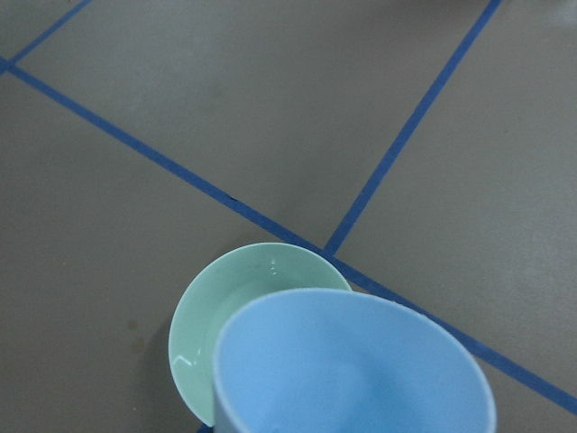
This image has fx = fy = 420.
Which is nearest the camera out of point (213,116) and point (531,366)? Point (531,366).
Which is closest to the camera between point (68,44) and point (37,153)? Point (37,153).
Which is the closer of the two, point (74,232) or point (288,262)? Point (288,262).
